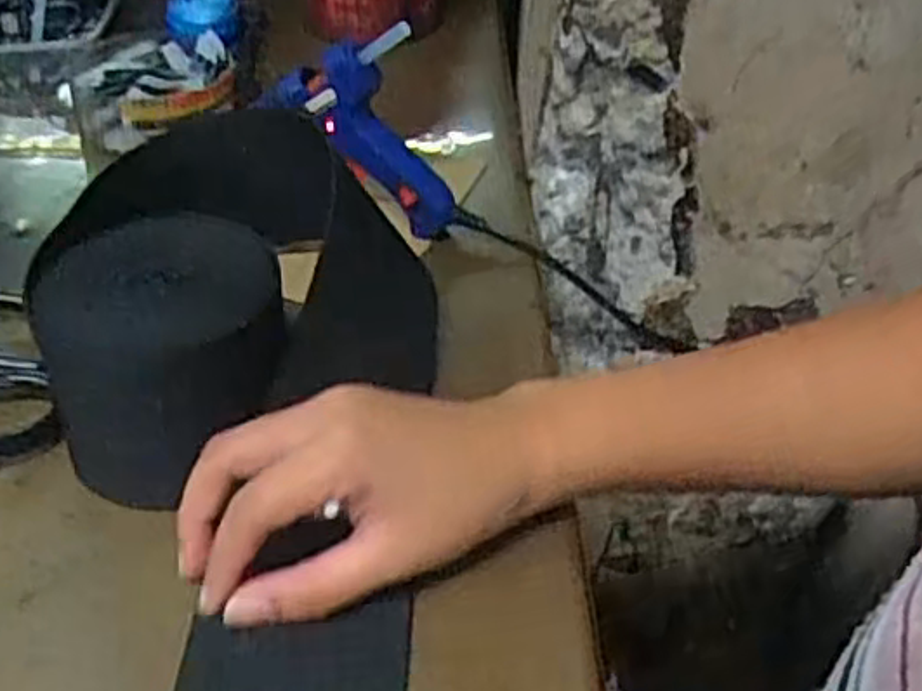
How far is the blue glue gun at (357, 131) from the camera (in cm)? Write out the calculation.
Endpoints: (281, 77), (454, 223)
Physical size ≈ 11.8 cm
Size in the image = sqrt((454 - 281)^2 + (223 - 77)^2) = 226 px
Focal length ≈ 1030 px
Distance from the camera = focal length * physical size / size in the image = 1030 * 11.8 / 226 = 53.8 cm
